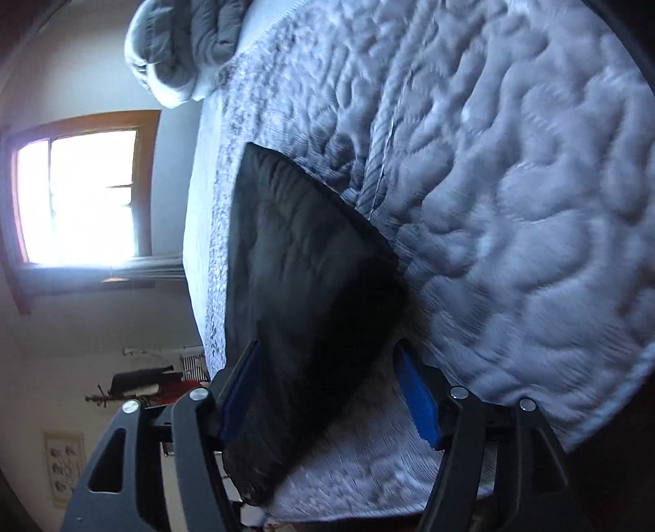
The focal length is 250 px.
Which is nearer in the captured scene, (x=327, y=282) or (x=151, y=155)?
(x=327, y=282)

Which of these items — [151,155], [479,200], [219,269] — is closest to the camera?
[479,200]

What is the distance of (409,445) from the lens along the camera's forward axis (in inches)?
4.20

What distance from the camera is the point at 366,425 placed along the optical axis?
13.6 cm

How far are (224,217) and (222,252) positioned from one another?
74mm

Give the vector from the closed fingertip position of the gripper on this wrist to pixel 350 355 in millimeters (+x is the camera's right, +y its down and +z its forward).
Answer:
(11, 3, -5)

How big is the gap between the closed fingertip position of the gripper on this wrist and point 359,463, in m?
0.097

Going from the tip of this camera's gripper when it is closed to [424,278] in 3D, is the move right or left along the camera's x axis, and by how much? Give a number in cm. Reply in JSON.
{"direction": "right", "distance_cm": 3.9}

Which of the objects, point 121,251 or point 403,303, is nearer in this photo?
point 403,303

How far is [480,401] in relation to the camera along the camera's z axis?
0.203 ft

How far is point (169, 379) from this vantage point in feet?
6.221

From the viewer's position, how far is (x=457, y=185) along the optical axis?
0.260ft

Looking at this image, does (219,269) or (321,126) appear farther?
(219,269)

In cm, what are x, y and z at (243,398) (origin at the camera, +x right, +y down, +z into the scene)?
(-3.3, 4.7, 8.7)

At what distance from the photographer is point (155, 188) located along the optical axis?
5.297 ft

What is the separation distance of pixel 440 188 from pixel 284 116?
16.7 cm

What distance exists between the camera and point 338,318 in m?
0.108

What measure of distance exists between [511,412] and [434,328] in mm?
48

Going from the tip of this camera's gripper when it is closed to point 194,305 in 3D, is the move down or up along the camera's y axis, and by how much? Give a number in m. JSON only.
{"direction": "down", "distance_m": 0.112}

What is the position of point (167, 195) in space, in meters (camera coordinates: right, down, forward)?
(-1.331, -0.690, 1.696)

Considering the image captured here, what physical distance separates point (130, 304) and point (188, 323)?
73.6cm

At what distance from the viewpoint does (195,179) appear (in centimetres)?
115.4

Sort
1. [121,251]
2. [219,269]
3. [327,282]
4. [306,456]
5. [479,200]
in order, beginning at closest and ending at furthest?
[479,200]
[327,282]
[306,456]
[219,269]
[121,251]

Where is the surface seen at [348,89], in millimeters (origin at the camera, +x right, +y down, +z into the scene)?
(12, -109, 115)

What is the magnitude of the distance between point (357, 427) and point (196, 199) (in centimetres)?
122.6

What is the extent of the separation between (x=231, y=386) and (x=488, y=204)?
0.111 metres

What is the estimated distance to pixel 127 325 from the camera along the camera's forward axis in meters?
2.082
